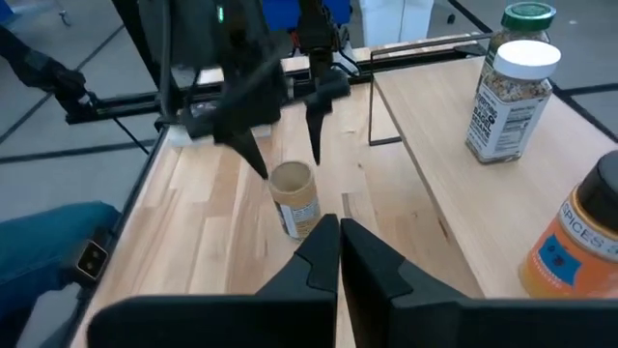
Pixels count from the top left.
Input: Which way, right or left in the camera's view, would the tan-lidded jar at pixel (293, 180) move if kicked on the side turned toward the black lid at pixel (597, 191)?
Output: left
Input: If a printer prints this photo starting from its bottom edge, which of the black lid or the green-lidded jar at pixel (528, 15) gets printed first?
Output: the black lid
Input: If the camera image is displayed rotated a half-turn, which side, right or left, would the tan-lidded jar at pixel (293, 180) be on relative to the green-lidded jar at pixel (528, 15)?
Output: right
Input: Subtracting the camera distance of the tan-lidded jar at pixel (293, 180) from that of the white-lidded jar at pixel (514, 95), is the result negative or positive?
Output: negative
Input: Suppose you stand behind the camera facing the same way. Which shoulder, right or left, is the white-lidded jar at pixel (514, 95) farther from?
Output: left
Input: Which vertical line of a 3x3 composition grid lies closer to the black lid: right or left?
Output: right
